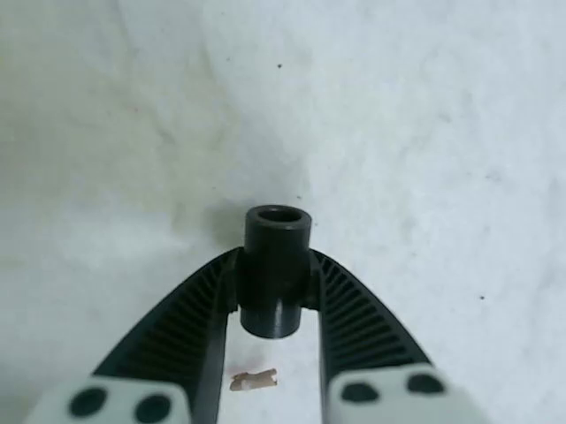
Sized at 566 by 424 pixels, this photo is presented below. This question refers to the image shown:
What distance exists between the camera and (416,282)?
0.503 feet

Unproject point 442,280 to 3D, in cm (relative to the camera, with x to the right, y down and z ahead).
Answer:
(5.8, 2.6, 15.4)

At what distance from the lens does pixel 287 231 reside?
113 mm

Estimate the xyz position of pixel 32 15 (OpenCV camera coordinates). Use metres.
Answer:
(-0.076, -0.058, 0.117)

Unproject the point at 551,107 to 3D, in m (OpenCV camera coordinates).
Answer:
(0.085, -0.034, 0.131)

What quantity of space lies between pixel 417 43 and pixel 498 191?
0.195 ft

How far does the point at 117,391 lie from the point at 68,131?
0.298 feet

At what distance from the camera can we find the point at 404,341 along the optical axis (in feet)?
0.301

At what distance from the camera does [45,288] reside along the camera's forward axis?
5.99 inches

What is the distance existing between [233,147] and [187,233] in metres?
0.036

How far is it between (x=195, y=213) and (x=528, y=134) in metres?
0.117

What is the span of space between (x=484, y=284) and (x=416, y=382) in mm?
93

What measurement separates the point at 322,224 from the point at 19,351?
0.438ft

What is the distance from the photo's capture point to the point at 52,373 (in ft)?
0.542

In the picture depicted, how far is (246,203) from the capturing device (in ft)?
0.465

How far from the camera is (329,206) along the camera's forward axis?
0.142 metres

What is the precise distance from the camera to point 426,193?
0.141m

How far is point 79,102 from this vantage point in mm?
127
